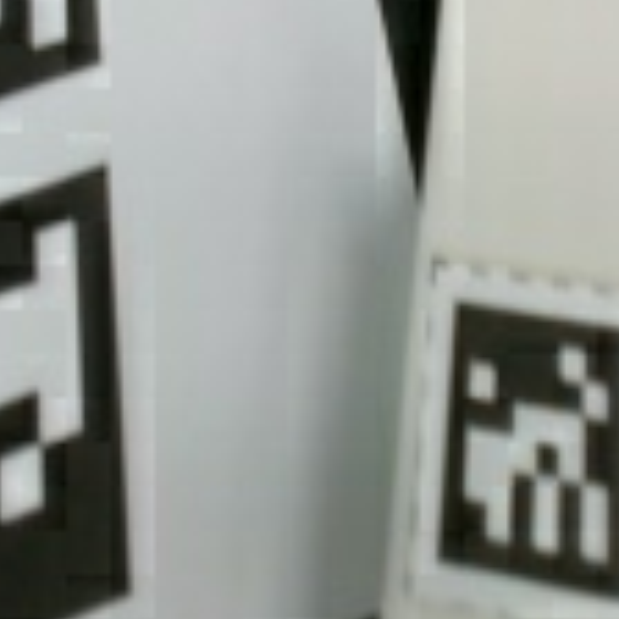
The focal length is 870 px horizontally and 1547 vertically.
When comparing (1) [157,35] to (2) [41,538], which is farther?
(1) [157,35]

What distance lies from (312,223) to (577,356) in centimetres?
5.9

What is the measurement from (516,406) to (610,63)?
0.108ft

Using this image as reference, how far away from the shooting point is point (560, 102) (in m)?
0.11

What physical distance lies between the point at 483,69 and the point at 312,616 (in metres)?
0.05

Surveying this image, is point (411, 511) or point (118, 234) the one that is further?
point (118, 234)

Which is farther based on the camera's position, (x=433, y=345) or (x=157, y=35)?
(x=157, y=35)

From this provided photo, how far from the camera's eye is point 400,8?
162 millimetres

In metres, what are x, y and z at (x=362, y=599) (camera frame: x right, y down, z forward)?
(0.007, 0.023, 0.121)

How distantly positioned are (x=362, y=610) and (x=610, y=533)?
4.2 centimetres

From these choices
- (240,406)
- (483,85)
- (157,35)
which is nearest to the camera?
(483,85)

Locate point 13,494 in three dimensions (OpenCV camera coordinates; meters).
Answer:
(-0.044, 0.016, 0.134)

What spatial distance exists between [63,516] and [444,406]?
63 mm

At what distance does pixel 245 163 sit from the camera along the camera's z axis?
15.2cm

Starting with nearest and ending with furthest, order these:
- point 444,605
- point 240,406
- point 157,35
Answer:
point 444,605 → point 240,406 → point 157,35

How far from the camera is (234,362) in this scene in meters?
0.14

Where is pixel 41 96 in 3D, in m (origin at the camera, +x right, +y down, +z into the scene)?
(-0.048, -0.021, 0.163)

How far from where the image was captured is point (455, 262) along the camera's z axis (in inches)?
4.04

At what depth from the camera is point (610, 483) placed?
0.09 m

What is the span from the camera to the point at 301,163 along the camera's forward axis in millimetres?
151

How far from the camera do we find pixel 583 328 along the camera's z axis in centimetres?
9.8

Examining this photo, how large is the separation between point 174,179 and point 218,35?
0.80 inches

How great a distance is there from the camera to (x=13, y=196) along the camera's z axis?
0.509 feet
